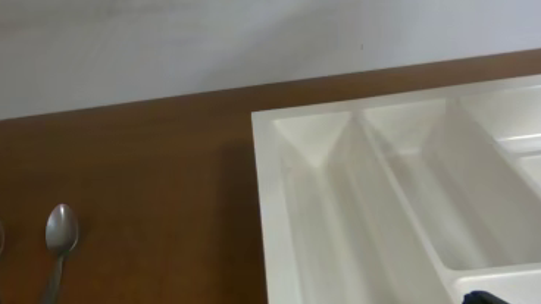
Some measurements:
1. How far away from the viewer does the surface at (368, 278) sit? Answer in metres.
0.331
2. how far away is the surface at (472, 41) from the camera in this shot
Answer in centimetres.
62.4
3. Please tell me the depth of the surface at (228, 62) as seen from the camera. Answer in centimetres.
61.3
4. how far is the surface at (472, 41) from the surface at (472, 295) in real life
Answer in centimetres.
59.6
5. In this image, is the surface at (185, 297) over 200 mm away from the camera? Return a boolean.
true
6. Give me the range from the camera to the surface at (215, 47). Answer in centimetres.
60.2
